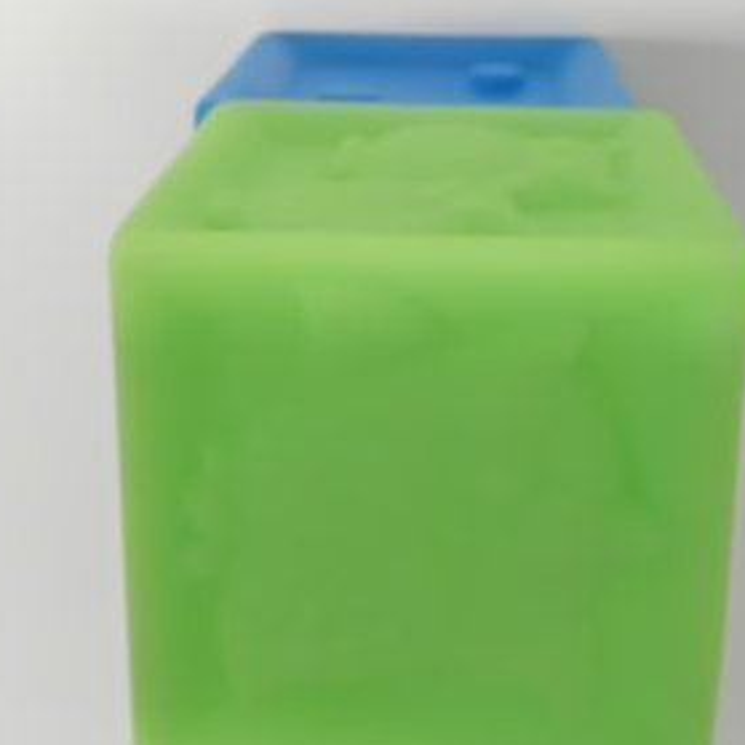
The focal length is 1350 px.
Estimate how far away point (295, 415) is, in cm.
11.3
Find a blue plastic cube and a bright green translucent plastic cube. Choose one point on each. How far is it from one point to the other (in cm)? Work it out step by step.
Blue plastic cube: at (287, 65), depth ≈ 19.0 cm
Bright green translucent plastic cube: at (436, 340), depth ≈ 11.1 cm
Offset in the image plane ≈ 3.8 cm
Depth offset = 19.0 − 11.1 = 7.9 cm
Total distance = √(offset in the image plane² + depth offset²) = √(3.8² + 7.9²) = 8.8 cm
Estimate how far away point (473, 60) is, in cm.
19.8
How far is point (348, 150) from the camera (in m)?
0.139
